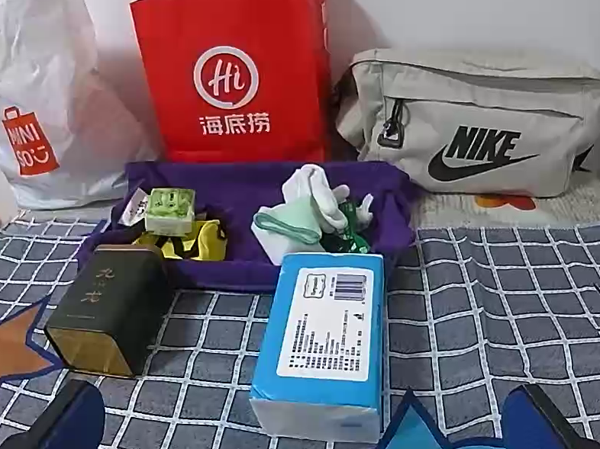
Choose farther or closer: relative to the camera, which way must the purple towel at pixel [233, 190] move to reach the blue box at pixel [317, 380]?
A) closer B) farther

A)

Is the blue box at pixel [317, 380] narrow enough for the jaws at an opening of 4.2 centimetres?
A) Yes B) No

B)

To reach the purple towel at pixel [233, 190], which vertical direction in the picture must the blue box at pixel [317, 380] travel?
A) up B) down

A)

